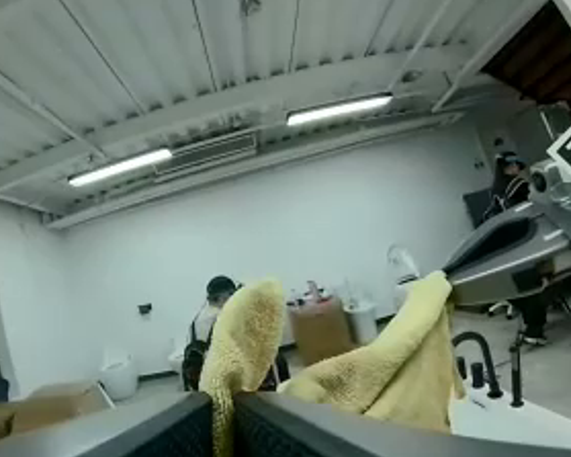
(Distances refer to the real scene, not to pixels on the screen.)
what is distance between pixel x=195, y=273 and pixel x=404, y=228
3.23 metres.
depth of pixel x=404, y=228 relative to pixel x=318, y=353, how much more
0.74 metres.
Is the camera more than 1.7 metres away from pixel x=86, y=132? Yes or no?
Yes.
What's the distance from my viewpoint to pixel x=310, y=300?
4.22 metres.
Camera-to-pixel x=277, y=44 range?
2.54 metres.
